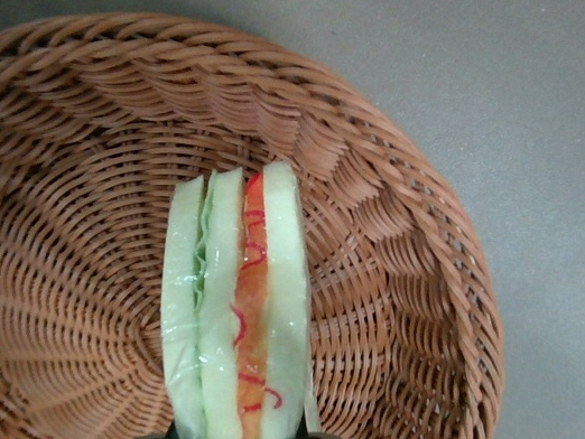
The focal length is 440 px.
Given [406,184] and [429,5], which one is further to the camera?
[429,5]

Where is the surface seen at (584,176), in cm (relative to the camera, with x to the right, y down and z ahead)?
(13.7, -2.0, 20.1)

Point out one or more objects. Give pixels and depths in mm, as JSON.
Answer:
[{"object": "sandwich", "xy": [237, 341], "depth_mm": 124}]

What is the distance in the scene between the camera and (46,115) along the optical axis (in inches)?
7.18

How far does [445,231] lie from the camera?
6.09 inches

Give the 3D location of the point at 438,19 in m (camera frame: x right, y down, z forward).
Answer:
(0.063, -0.086, 0.191)

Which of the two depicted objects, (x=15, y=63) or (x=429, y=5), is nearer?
(x=15, y=63)

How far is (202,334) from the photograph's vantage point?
0.410 feet

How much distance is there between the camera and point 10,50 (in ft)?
0.51

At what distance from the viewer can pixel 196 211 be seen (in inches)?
5.66

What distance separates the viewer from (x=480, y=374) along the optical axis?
0.533 ft

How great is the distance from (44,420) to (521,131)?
28.8 centimetres

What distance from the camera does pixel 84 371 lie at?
225mm

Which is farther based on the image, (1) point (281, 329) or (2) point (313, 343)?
(2) point (313, 343)

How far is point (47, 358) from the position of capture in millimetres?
225

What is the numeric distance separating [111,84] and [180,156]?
1.67 inches

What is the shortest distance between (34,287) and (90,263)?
0.03 metres

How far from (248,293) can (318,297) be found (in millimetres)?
78
